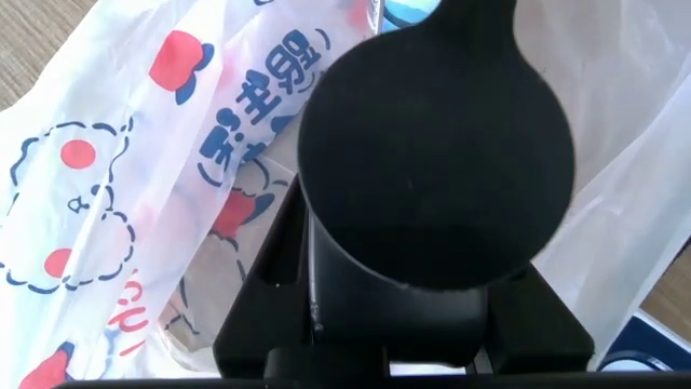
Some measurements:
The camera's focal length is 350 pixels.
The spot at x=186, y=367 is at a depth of 18 cm.
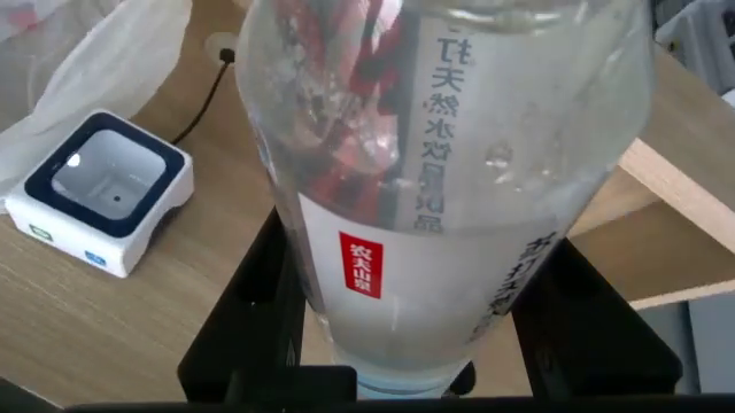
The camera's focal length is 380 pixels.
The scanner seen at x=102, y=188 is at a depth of 33 cm.
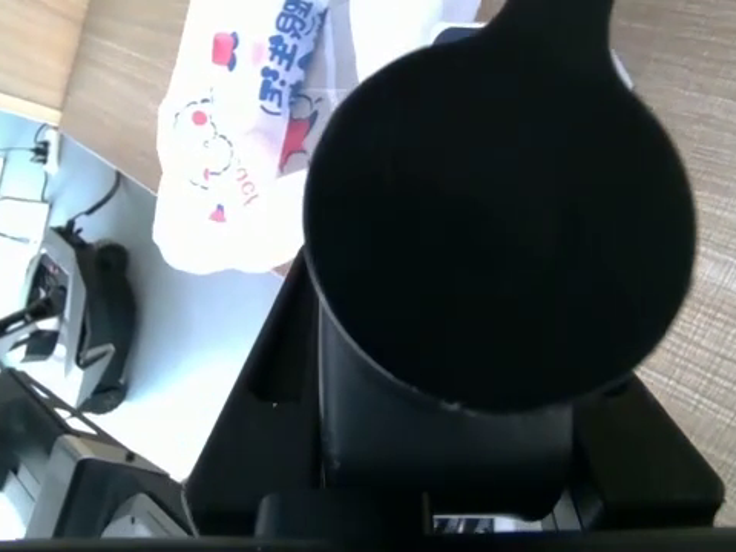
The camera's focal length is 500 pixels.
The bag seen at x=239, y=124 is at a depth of 38 cm.
